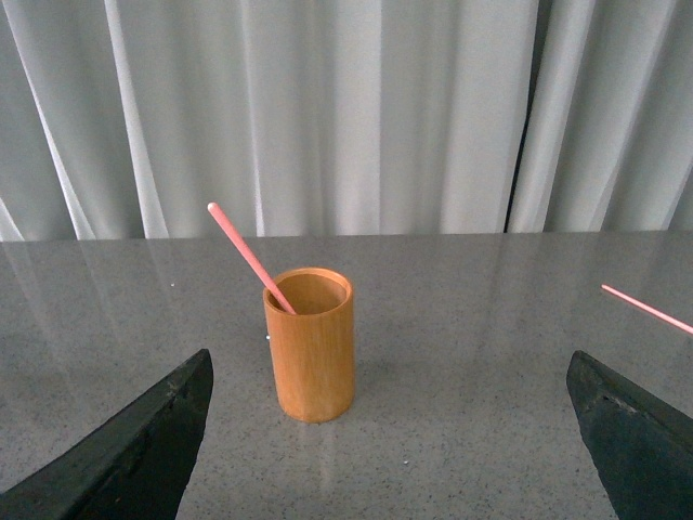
1. would the holder be more than 40 millimetres across
Answer yes or no.
yes
2. Can you estimate how long the holder is? A rough figure will do.
145 millimetres
3. Give the depth of the chopstick relative to the camera. A rough figure will do.
356 millimetres
